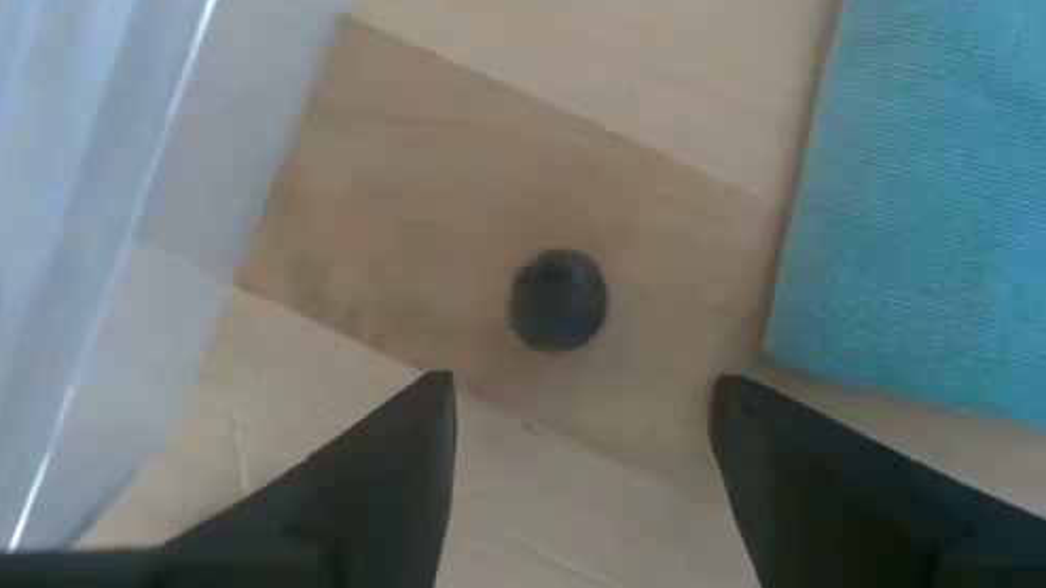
1. How much jaw opening does the small dark berry require in millimetres?
15 mm
2. How much distance lies between the small dark berry near column 557, row 303 and the blue cloth near column 1015, row 147, point to point?
[A] 65 mm [B] 127 mm [C] 245 mm
[A] 65 mm
3. Can you tell how far the blue cloth is from the camera?
[A] 417 mm [B] 92 mm [C] 196 mm
[B] 92 mm
